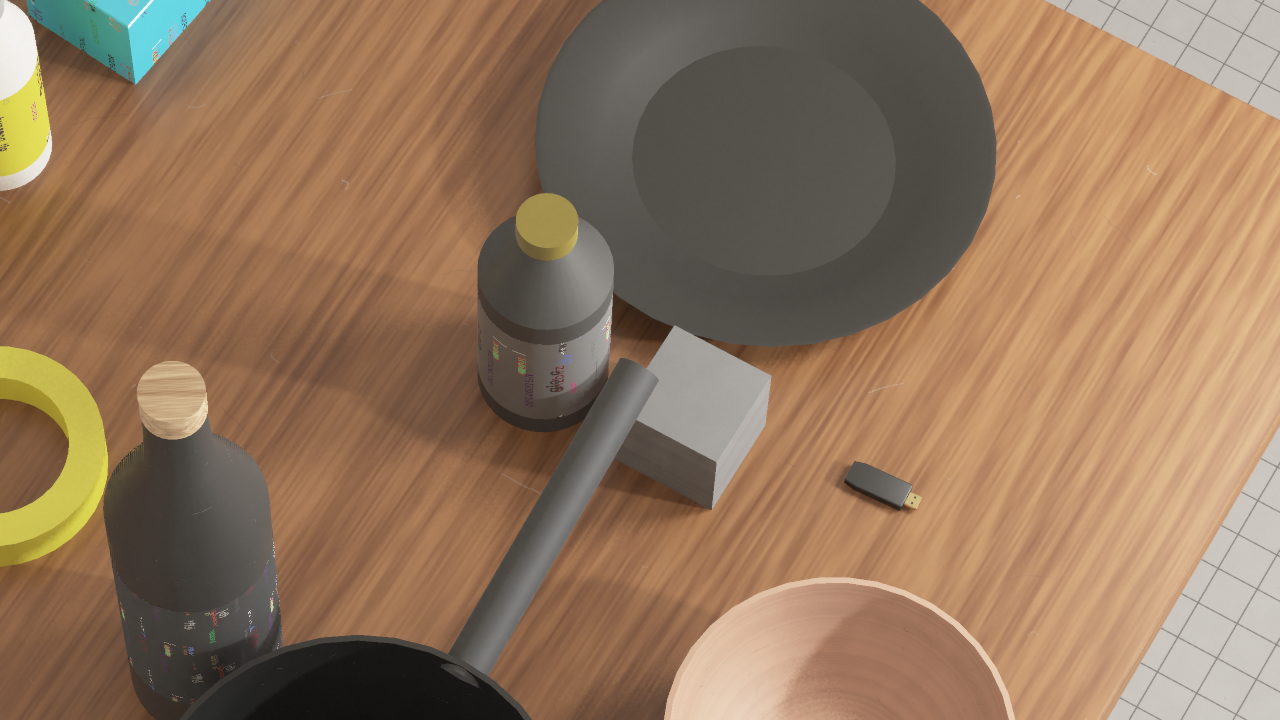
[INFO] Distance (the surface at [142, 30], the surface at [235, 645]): 0.38m
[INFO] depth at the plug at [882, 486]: 2.32m
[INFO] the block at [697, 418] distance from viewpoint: 2.28m
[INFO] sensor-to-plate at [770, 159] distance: 2.41m
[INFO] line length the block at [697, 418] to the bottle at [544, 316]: 0.10m
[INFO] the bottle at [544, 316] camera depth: 2.23m
